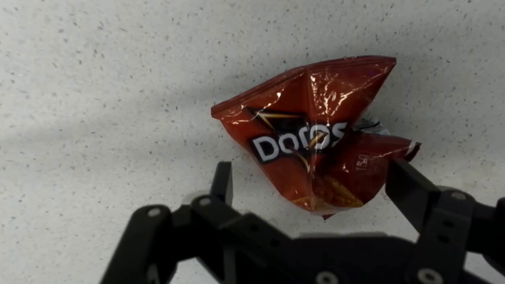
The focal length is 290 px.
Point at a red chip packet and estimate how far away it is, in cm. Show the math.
Pixel: (290, 119)
Endpoints: (297, 67), (341, 209)
Apparent size = sqrt((341 - 297)**2 + (209 - 67)**2) = 149 px
True size ~ 9.7 cm
Depth = focal length * true size / apparent size = 290 * 9.7 / 149 = 18.9 cm
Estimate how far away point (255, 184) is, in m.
0.26
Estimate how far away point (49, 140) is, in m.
0.22
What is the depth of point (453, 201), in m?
0.11
